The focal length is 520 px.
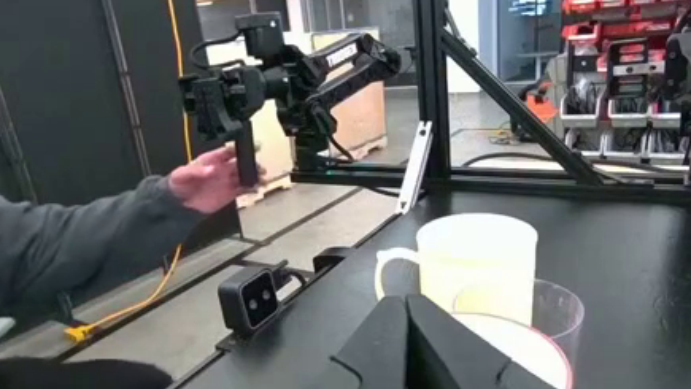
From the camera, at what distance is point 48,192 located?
2.075 m

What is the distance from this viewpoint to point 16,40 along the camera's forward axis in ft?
6.494

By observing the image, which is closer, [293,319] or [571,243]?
[293,319]

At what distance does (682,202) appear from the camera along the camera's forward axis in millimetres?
623

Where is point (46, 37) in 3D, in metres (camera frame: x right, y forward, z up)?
(-1.175, 2.068, 0.616)

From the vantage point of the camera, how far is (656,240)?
21.11 inches

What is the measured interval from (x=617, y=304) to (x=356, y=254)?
269mm

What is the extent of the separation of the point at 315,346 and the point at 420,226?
274 mm

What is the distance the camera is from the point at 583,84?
222.8 centimetres

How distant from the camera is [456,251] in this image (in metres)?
0.360

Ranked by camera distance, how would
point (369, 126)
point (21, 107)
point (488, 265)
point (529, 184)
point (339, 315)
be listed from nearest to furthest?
1. point (488, 265)
2. point (339, 315)
3. point (529, 184)
4. point (21, 107)
5. point (369, 126)

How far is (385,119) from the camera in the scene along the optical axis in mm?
3680

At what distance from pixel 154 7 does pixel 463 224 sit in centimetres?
244.5

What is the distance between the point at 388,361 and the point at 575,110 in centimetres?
244.6

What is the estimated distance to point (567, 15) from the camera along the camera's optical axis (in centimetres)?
222.1

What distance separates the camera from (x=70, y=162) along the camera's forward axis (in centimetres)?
215.3

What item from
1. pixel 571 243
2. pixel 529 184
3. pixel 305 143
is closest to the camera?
pixel 571 243

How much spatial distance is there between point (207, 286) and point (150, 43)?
3.843ft

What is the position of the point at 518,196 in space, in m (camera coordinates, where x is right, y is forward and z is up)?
(0.241, 0.712, -0.003)

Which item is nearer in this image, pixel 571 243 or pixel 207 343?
pixel 571 243

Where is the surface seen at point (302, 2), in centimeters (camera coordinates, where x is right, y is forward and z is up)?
(-34.1, 423.3, 153.6)

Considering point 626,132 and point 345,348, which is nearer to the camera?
point 345,348

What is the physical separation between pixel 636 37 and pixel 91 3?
2.256m
